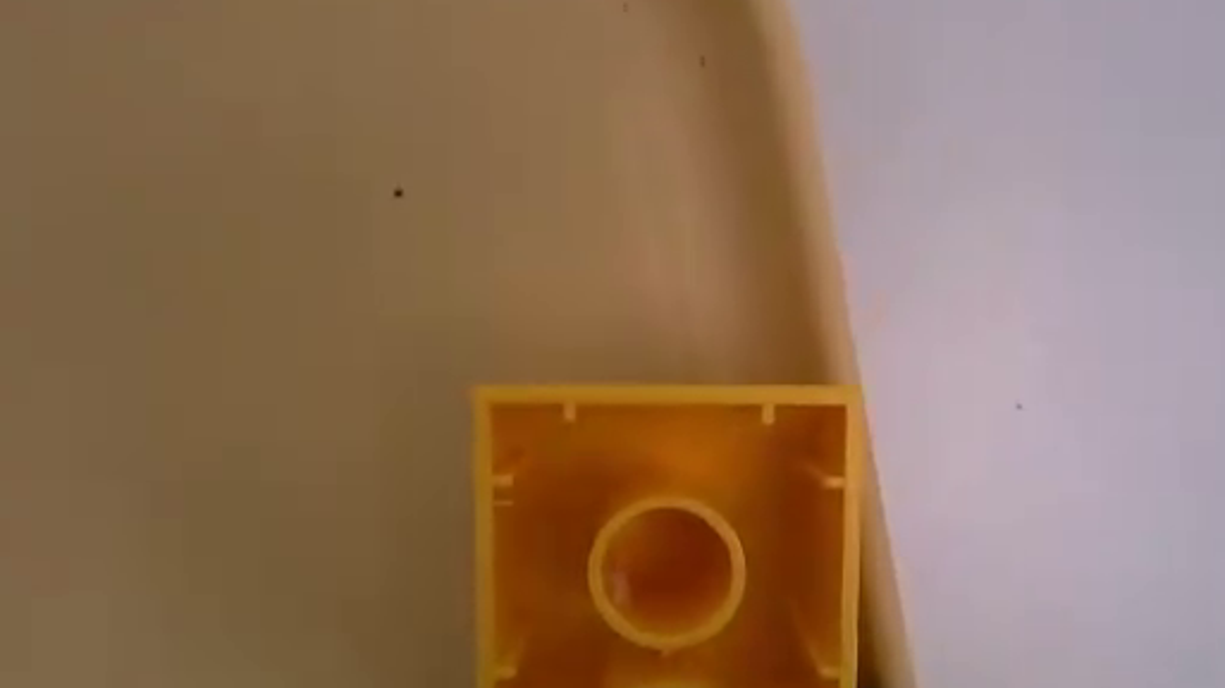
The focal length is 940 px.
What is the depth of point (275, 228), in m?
0.10
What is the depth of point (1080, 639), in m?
0.10
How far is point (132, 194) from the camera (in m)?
0.10
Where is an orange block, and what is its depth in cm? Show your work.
Location: (672, 529)
Edges: (481, 682), (853, 682)
Size in pixels = 853 − 481 = 372 px
Actual size ≈ 3.1 cm
Depth = focal length × actual size / size in pixels = 940 × 3.1 / 372 = 7.8 cm
